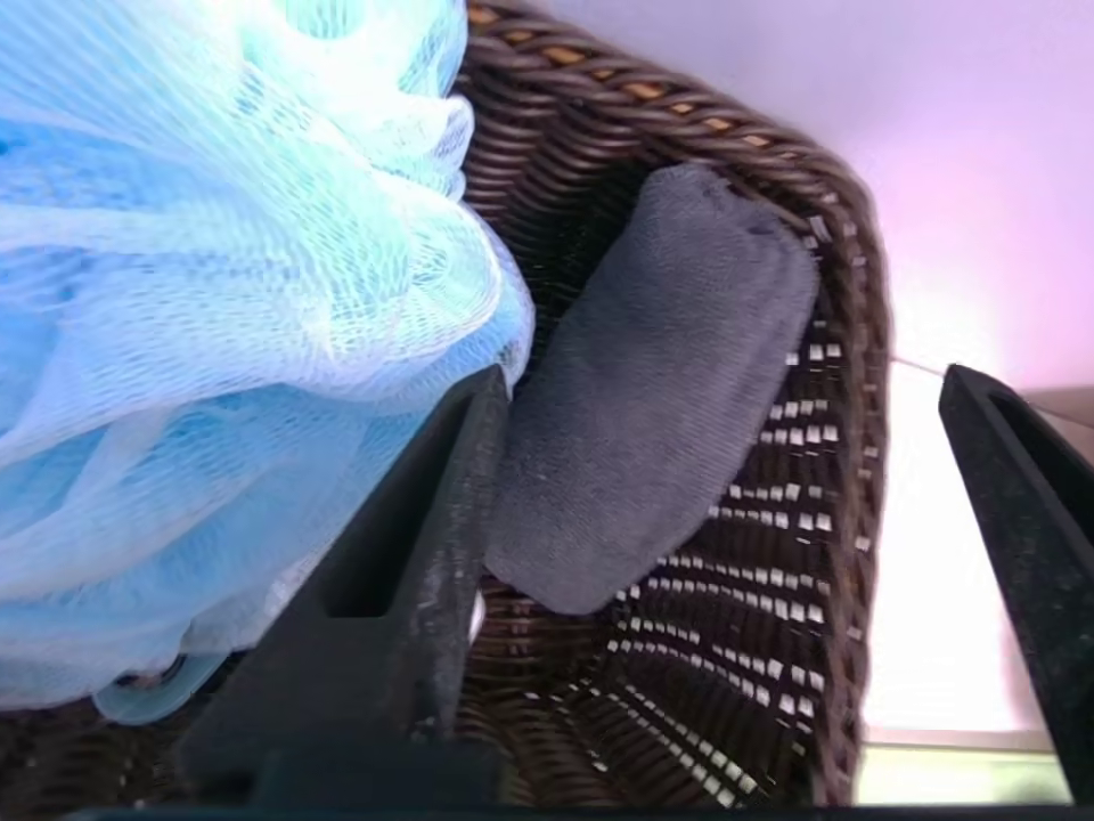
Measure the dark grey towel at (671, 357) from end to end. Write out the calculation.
Actual span ≈ 12.7 cm
Edge pixels: (531, 594), (762, 206)
Apparent span = √((762 - 531)² + (594 - 206)²) = 452 px
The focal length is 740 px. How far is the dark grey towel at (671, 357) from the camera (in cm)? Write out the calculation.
Distance from the camera = focal length · actual span / apparent span = 740 · 12.7 / 452 = 20.8 cm
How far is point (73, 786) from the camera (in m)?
0.16
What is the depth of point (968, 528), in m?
0.35
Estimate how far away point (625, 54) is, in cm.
18.1
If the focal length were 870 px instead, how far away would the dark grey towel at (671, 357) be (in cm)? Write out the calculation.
Distance from the camera = focal length · actual span / apparent span = 870 · 12.7 / 452 = 24.4 cm
